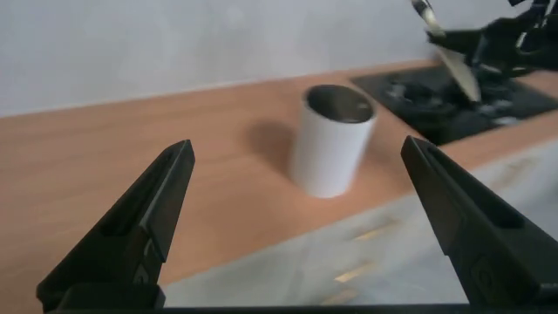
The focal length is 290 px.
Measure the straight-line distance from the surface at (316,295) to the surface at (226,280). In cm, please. 63 cm
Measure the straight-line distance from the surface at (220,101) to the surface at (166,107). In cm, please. 15 cm
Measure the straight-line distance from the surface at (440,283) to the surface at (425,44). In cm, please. 111 cm
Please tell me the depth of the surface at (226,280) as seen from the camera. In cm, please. 54 cm
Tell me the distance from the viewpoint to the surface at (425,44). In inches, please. 49 in
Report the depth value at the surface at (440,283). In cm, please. 132 cm
